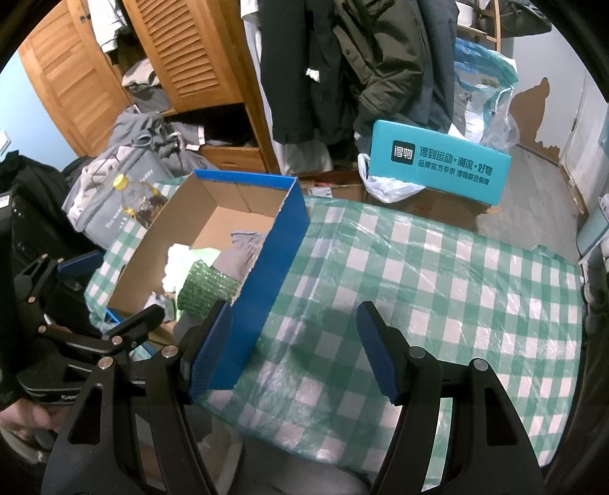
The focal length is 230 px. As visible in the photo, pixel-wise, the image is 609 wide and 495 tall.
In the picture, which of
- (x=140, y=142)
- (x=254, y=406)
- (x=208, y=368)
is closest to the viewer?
(x=208, y=368)

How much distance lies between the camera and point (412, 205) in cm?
55.3

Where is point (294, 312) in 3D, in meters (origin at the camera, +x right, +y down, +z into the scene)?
(0.000, 0.096, 0.330)

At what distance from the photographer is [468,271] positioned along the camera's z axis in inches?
12.24

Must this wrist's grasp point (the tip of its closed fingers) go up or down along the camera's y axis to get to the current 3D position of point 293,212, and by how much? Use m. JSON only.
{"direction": "up", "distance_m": 0.086}

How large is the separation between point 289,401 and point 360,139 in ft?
2.119

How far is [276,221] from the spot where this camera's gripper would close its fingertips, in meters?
0.180

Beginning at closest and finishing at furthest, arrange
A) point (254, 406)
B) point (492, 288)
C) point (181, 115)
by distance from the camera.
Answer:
point (254, 406) < point (492, 288) < point (181, 115)

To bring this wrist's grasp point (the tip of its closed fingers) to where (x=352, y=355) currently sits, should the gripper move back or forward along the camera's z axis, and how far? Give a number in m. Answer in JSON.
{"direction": "forward", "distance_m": 0.163}

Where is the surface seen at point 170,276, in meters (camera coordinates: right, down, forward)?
(-0.226, 0.055, 0.384)

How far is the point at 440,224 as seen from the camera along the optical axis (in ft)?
1.151

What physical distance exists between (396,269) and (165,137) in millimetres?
1039

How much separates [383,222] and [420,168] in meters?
0.203

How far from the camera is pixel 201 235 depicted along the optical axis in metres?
0.465

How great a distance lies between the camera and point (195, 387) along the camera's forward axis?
0.066 m

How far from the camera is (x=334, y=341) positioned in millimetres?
304

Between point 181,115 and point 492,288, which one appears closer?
point 492,288

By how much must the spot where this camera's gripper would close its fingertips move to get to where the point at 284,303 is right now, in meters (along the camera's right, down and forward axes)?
(-0.017, 0.050, 0.217)

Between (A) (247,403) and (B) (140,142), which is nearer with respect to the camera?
(A) (247,403)

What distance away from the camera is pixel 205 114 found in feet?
3.243

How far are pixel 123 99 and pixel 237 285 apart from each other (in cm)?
127.7

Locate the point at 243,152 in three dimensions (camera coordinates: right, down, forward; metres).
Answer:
(-0.212, -0.385, 0.895)

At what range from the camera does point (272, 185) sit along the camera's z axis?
359mm

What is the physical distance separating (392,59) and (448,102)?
0.483 feet

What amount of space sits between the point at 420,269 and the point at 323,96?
18.37 inches

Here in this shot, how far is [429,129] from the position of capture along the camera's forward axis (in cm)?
43.1

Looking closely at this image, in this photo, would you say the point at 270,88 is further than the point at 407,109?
Yes
